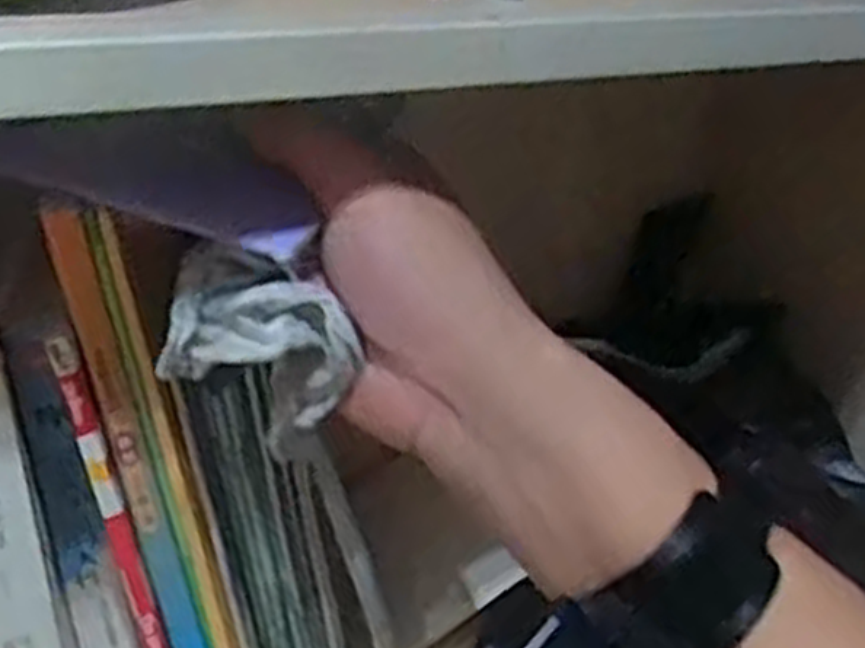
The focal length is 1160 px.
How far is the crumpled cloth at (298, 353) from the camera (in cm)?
34.4
